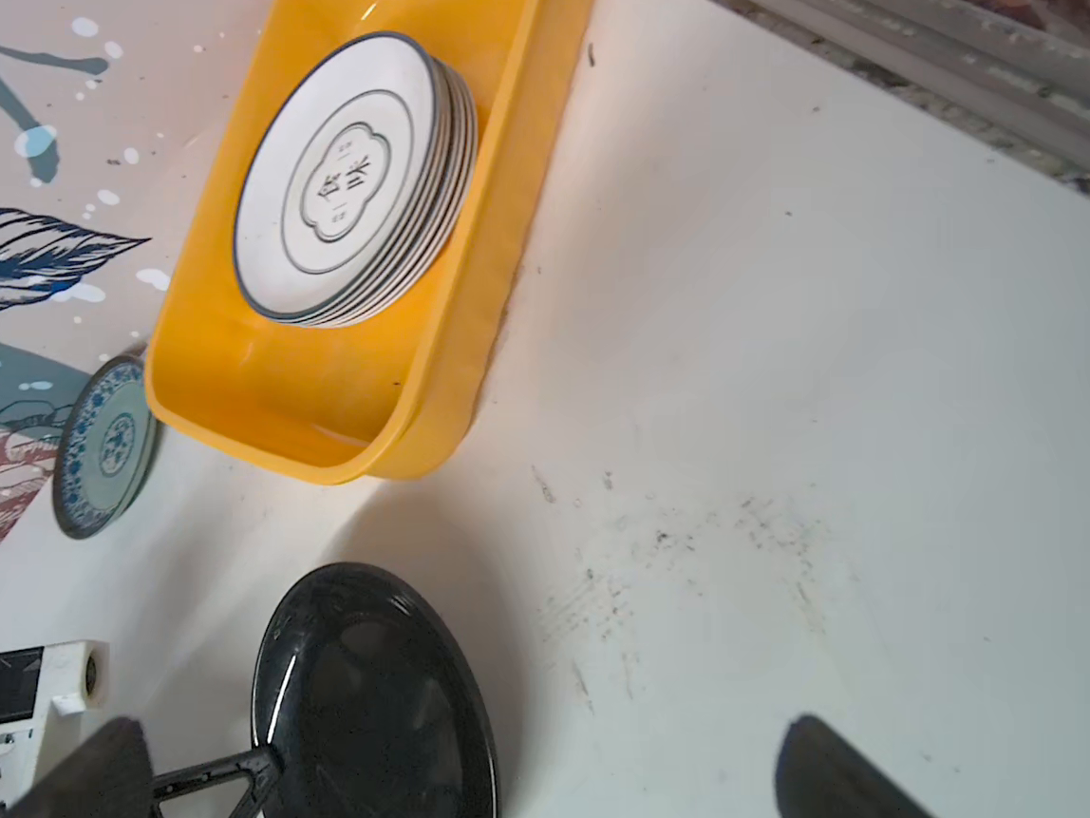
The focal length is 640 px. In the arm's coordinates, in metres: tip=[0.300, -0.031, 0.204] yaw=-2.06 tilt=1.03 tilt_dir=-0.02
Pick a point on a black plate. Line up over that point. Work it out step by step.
Black plate: pixel (368, 711)
Spot straight below the gripper: (769, 705)
Offset right in the image ~ -0.176 m
Offset up in the image ~ -0.004 m
Image right, in the arm's axes = (cos(yaw), sin(yaw)) = (cos(-2.06), sin(-2.06)) = (-0.470, -0.883)
Image up, in the arm's axes = (-sin(yaw), cos(yaw)) = (0.883, -0.470)
Move = offset right * image right + offset up * image up = -0.176 * (-0.470, -0.883) + (-0.004) * (0.883, -0.470) = (0.079, 0.157) m
Target = tip + move = (0.300, -0.031) + (0.079, 0.157) = (0.379, 0.126) m
Length of the move = sqrt(0.079**2 + 0.157**2) = 0.176 m
Already lined up (within 0.02 m)? 0.176 >= 0.02, so no
